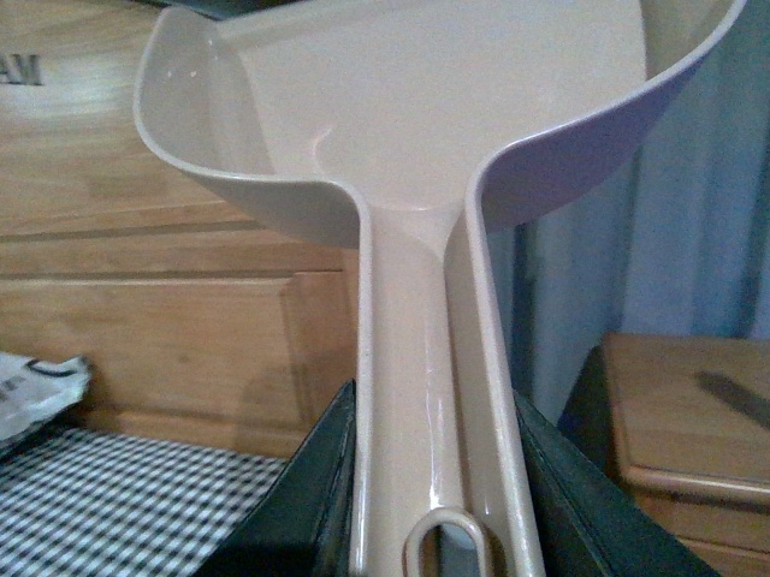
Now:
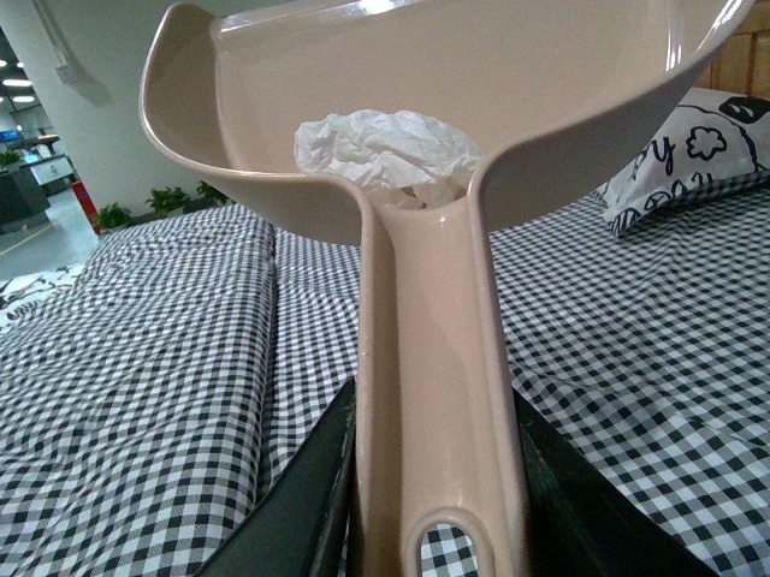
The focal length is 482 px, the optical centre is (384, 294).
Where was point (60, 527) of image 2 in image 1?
out of view
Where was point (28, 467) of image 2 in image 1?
out of view
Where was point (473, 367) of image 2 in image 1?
moved
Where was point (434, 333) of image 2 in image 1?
moved
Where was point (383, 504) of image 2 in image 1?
moved
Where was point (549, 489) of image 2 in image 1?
on the gripper
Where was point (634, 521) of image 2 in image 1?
on the gripper
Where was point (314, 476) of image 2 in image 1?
on the gripper
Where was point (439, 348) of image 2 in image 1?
moved
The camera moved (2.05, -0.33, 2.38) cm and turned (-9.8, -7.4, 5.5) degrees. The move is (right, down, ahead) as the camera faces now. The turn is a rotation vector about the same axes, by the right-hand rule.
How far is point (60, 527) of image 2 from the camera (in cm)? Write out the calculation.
Same point in image 1: out of view, so can't triangulate
Estimated depth ~ 42.5 cm
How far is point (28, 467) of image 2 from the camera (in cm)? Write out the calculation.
Same point in image 1: out of view, so can't triangulate
Estimated depth ~ 50.5 cm
